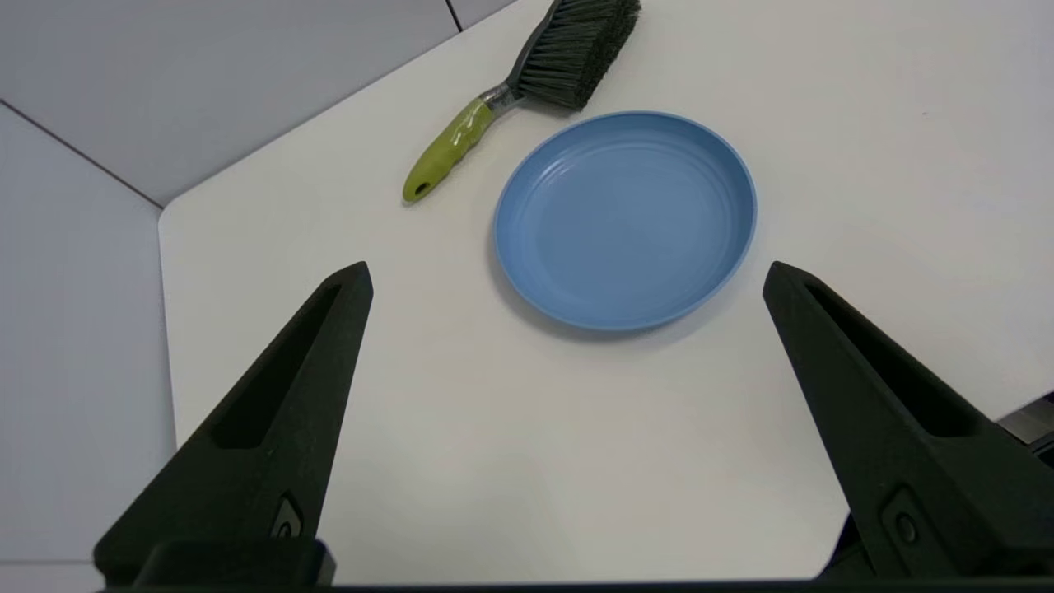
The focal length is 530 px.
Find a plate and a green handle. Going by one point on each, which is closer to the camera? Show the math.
Plate: at (627, 212), depth ≈ 42.4 cm
Green handle: at (470, 124), depth ≈ 49.0 cm
Comparison: 42.4 < 49.0
Answer: plate
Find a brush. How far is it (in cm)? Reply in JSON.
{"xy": [576, 42], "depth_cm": 47.9}
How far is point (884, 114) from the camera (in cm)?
40.7
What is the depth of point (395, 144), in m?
0.546
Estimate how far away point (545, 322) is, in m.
0.409
